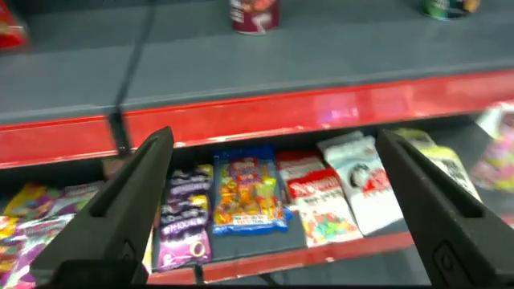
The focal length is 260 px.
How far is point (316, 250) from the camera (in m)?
0.560
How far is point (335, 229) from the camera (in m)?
0.570
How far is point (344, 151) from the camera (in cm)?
65.7
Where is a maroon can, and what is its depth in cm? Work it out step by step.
Pixel: (254, 13)
Edge pixels: (230, 17), (278, 17)
Size in pixels = 278 - 230 = 48 px
Actual size ~ 6.2 cm
Depth = focal length * actual size / size in pixels = 260 * 6.2 / 48 = 33.6 cm
